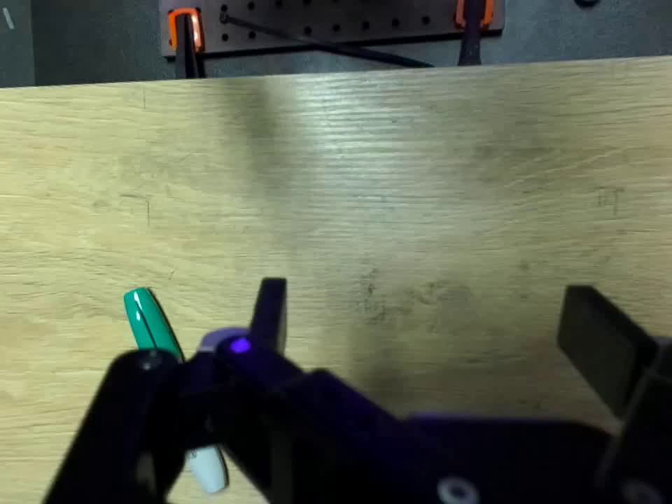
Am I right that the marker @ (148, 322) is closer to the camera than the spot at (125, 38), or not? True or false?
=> True.
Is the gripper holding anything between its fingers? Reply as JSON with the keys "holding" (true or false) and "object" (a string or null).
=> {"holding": false, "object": null}
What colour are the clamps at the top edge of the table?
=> The clamps are orange and black.
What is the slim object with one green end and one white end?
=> It looks like a marker pen.
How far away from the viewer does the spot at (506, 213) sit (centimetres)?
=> 29.7
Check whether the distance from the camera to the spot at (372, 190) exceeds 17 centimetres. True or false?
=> True.
